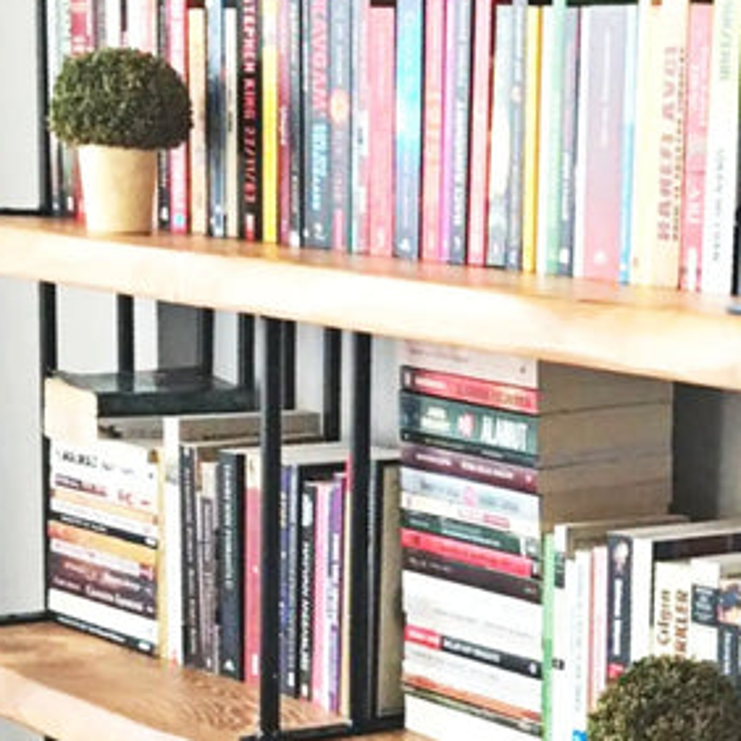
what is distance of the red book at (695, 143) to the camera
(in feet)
Approx. 8.4ft.
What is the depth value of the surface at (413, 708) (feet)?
Approx. 9.7ft.
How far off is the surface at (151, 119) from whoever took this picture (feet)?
Approx. 9.8ft.
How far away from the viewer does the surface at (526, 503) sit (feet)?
Approx. 9.1ft.
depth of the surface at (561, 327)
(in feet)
Approx. 8.1ft.
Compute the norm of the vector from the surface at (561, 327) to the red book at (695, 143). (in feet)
Approx. 0.6ft.
